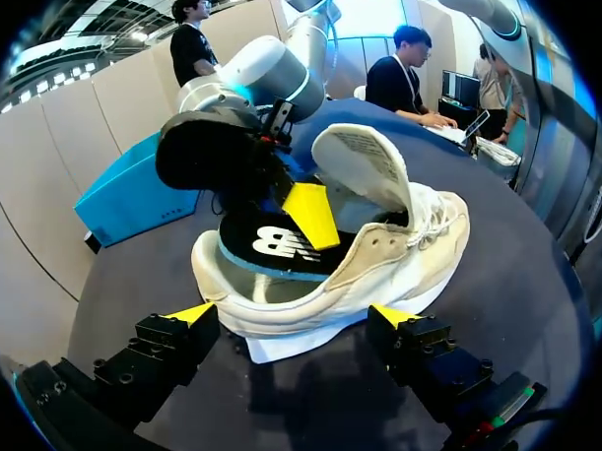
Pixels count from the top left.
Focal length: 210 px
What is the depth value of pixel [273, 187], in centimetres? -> Around 14.2 centimetres.
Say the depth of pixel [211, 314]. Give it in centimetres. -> Around 9.7 centimetres.
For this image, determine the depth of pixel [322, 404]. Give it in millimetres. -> Around 128 millimetres.
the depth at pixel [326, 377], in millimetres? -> Around 147 millimetres.
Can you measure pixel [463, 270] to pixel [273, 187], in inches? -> Around 9.2 inches.
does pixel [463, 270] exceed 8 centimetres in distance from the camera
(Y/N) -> Y.
